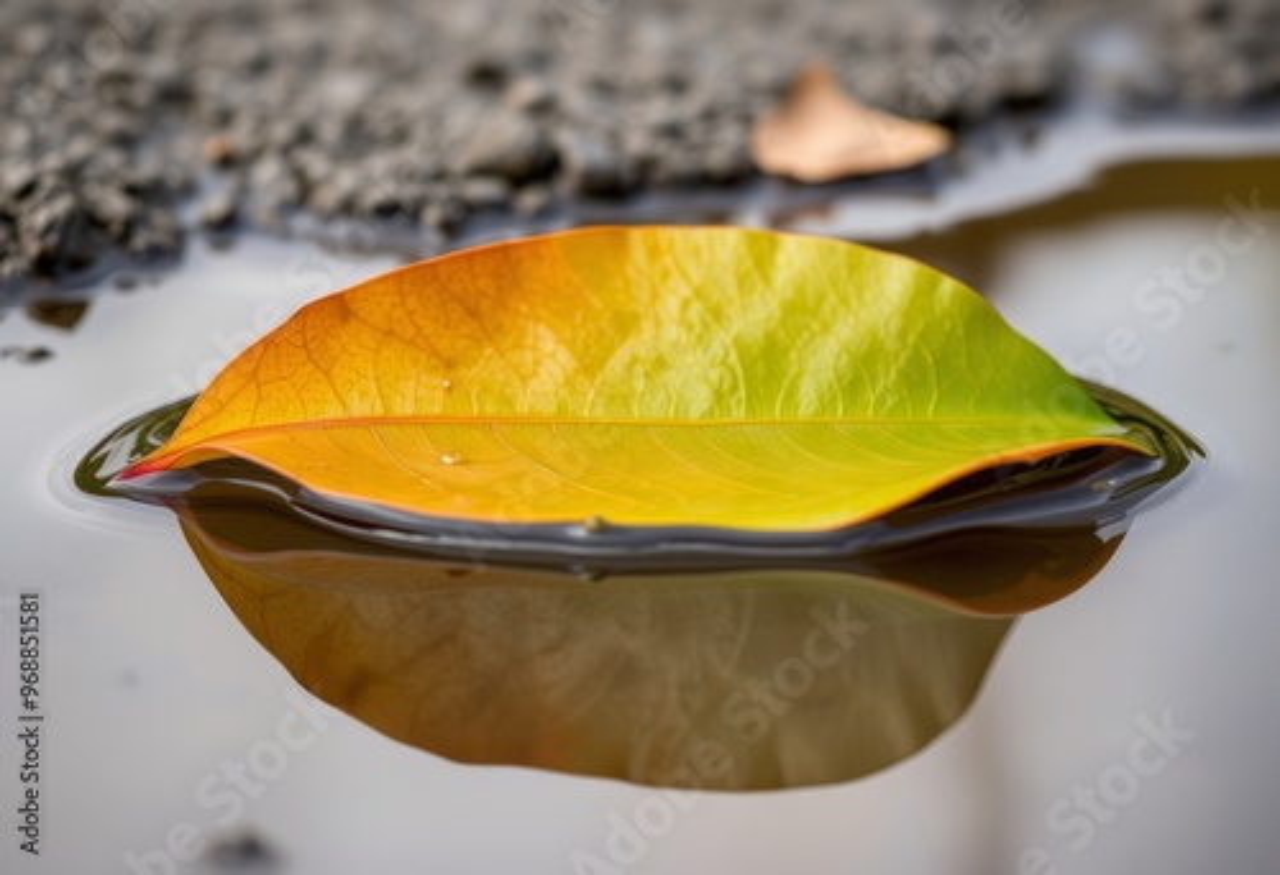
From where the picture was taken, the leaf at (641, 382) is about 9 in away.
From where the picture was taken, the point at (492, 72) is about 13 in away.
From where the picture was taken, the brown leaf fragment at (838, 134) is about 12 in away.
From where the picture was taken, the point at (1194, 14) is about 13 in away.
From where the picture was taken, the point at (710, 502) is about 9 in away.
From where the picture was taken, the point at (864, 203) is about 12 in away.
